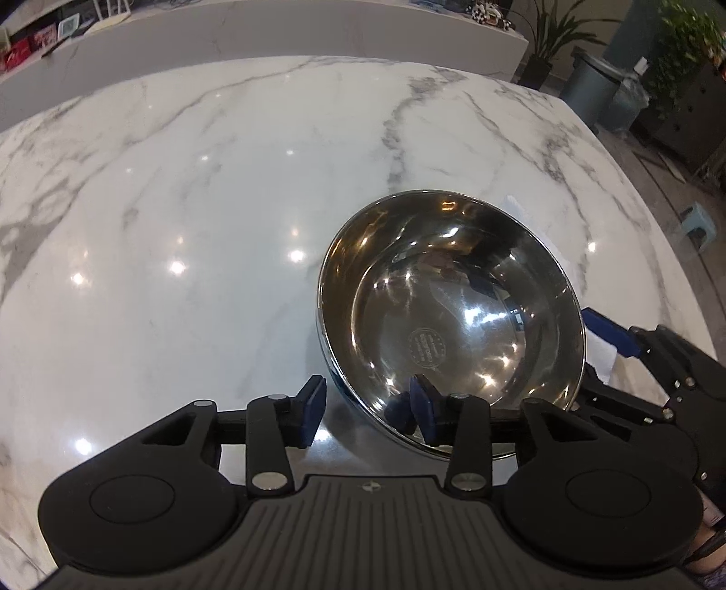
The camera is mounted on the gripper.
distance between the spot at [394, 226] and the spot at [607, 530] (cm) ... 14.6
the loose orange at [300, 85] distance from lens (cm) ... Not found.
steel bowl (x, y) ... [448, 309]
